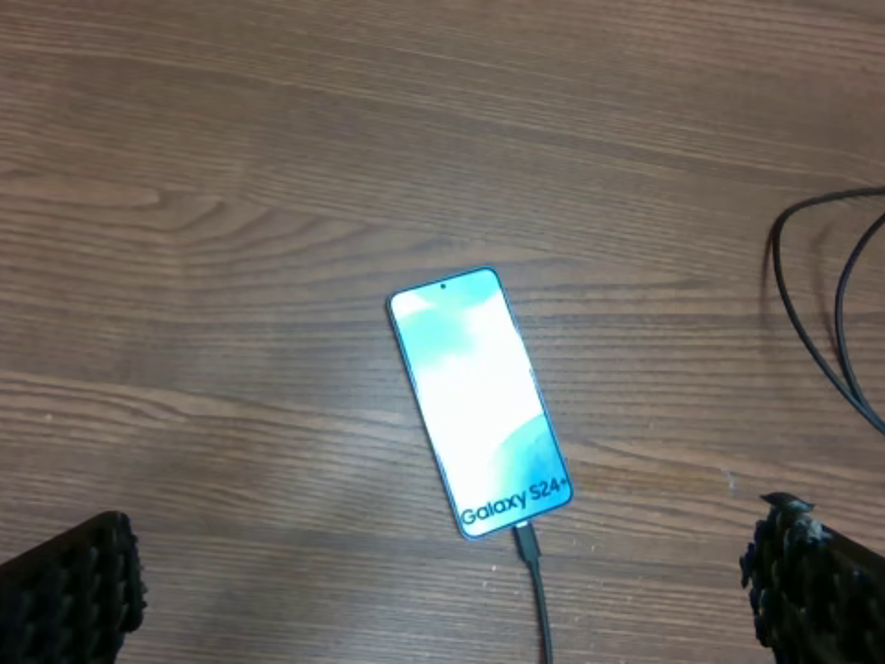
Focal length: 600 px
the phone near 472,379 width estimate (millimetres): 74
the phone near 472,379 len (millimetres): 157
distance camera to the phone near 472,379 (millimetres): 375
